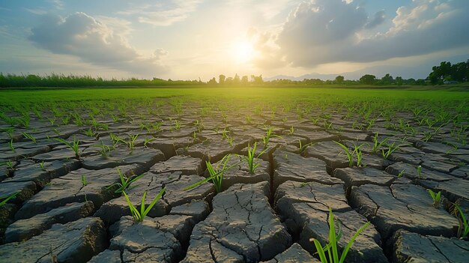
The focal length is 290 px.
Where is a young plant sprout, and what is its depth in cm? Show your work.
Location: (214, 174)
Edge pixels: (183, 189), (230, 156)
Apparent size = √((230 - 183)² + (189 - 156)²) = 57 px
True size ≈ 16.7 cm
Depth = focal length × true size / apparent size = 290 × 16.7 / 57 = 85.0 cm
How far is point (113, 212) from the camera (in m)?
0.712
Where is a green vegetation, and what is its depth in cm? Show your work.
Location: (142, 206)
Edge pixels: (130, 212), (165, 189)
Apparent size = √((165 - 130)² + (212 - 189)²) = 42 px
True size ≈ 9.6 cm
Depth = focal length × true size / apparent size = 290 × 9.6 / 42 = 66.3 cm
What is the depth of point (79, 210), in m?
0.714
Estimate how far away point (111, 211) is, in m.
0.715
